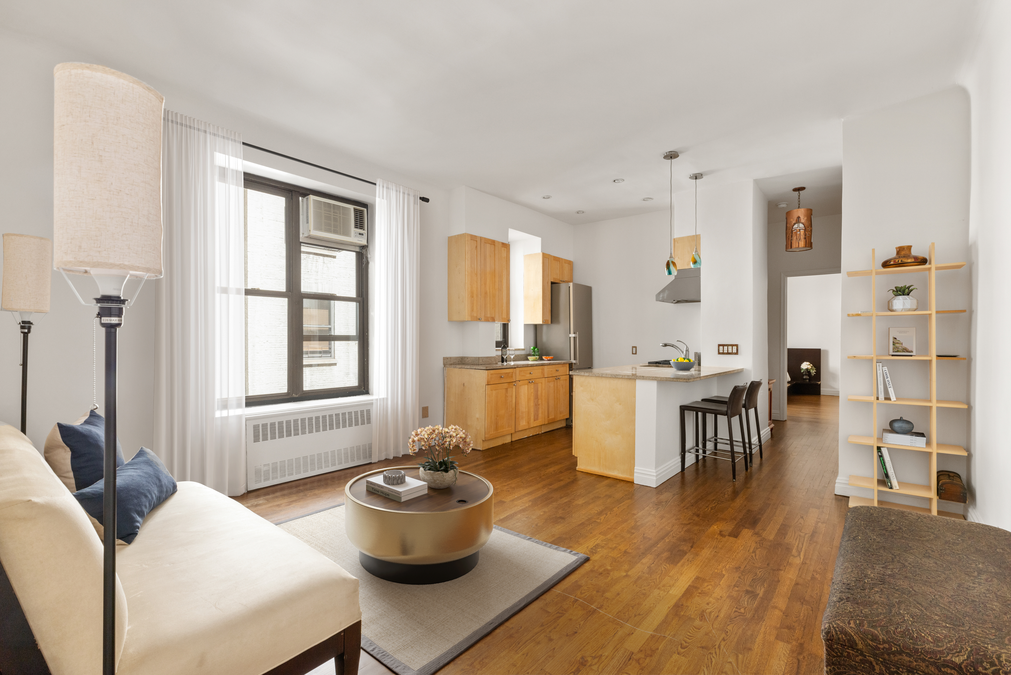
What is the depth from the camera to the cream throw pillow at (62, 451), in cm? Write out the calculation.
Edges: (88, 410), (73, 492)
Real size parallel to the image plane: about 35.2 cm
Size in pixels = sqrt((88 - 73)^2 + (492 - 410)^2) = 83 px
Focal length: about 470 px
Distance from the camera = focal length * real size / size in pixels = 470 * 35.2 / 83 = 199.3 cm
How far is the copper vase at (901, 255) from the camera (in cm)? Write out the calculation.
Edges: (881, 264), (927, 259)
Real size parallel to the image plane: about 32.0 cm
Size in pixels = sqrt((927 - 881)^2 + (264 - 259)^2) = 46 px
Distance from the camera = focal length * real size / size in pixels = 470 * 32.0 / 46 = 327.0 cm
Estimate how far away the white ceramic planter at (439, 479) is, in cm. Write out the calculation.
Edges: (419, 477), (457, 479)
Real size parallel to the image plane: about 21.3 cm
Size in pixels = sqrt((457 - 419)^2 + (479 - 477)^2) = 38 px
Distance from the camera = focal length * real size / size in pixels = 470 * 21.3 / 38 = 263.4 cm
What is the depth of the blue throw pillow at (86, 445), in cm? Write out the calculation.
Edges: (57, 422), (81, 489)
Real size parallel to the image plane: about 29.8 cm
Size in pixels = sqrt((81 - 57)^2 + (489 - 422)^2) = 71 px
Distance from the camera = focal length * real size / size in pixels = 470 * 29.8 / 71 = 197.3 cm
